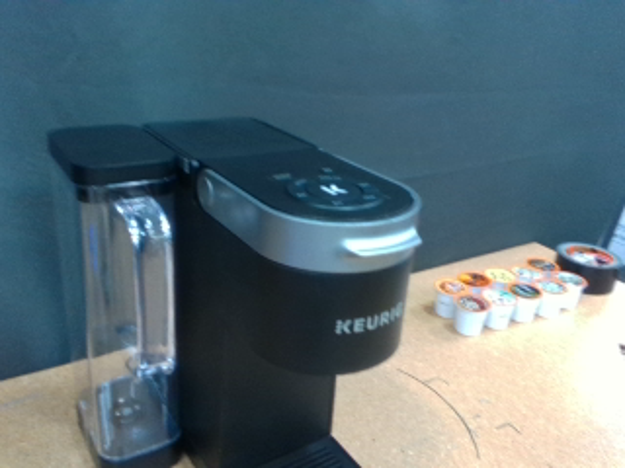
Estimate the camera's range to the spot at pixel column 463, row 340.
32.1 inches
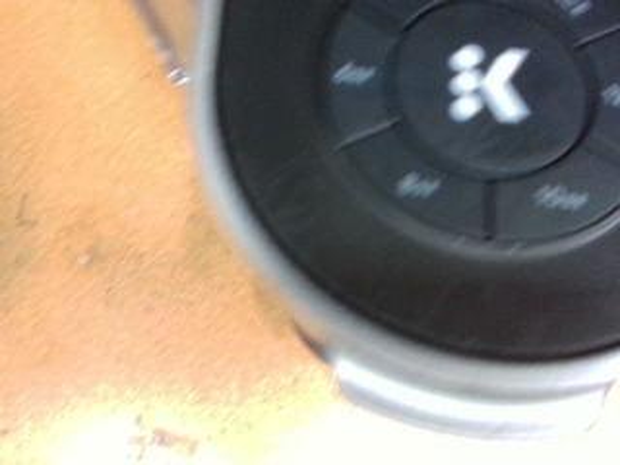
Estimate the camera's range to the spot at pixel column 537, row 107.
4.5 inches
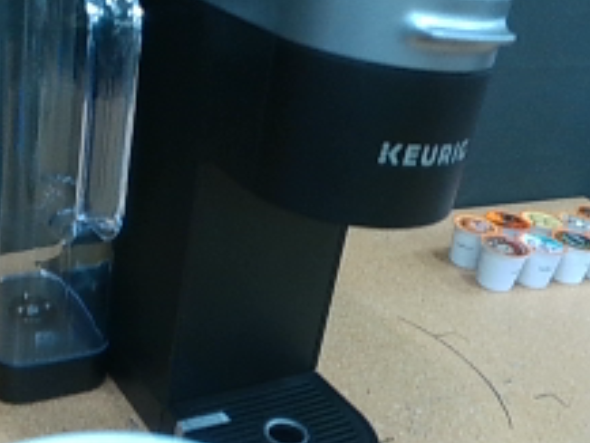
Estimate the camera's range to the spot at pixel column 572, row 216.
37.0 inches
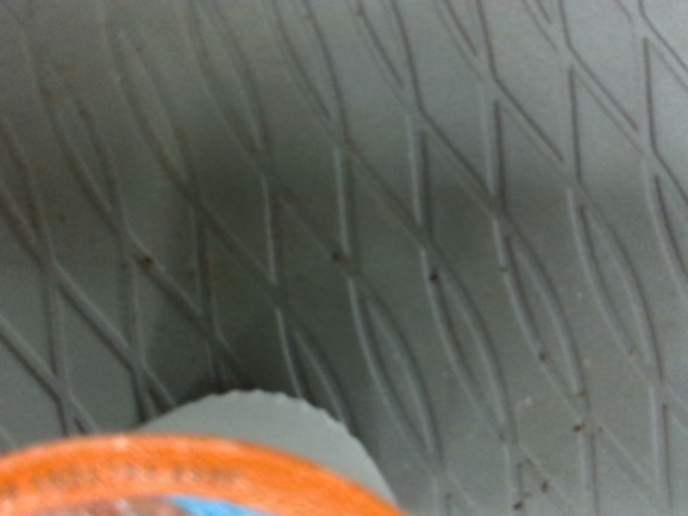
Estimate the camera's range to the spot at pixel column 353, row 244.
3.3 inches
